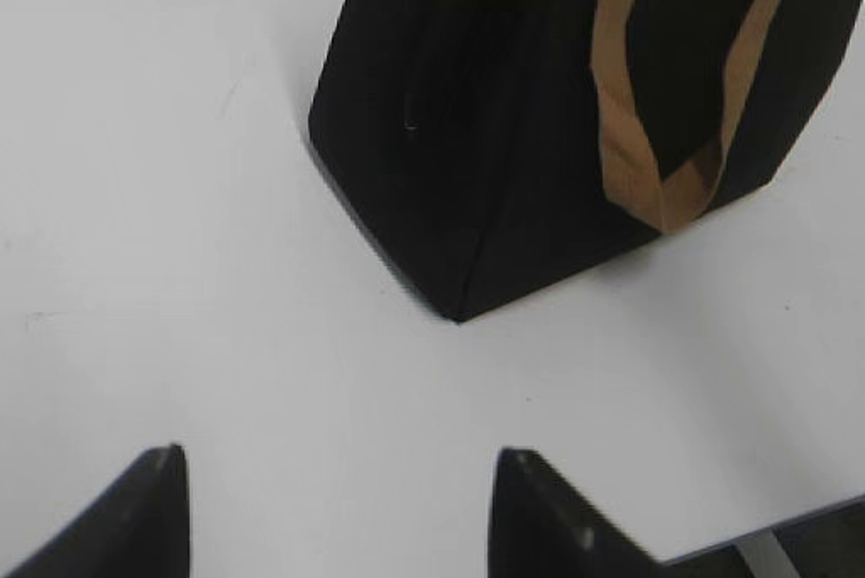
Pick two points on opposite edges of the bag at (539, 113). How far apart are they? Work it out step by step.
True size ≈ 26.2 cm
Opposite edges: (310, 113), (811, 113)
Size in pixels = 811 - 310 = 501 px
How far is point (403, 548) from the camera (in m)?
0.357
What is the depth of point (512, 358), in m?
0.416
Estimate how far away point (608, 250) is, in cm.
43.6
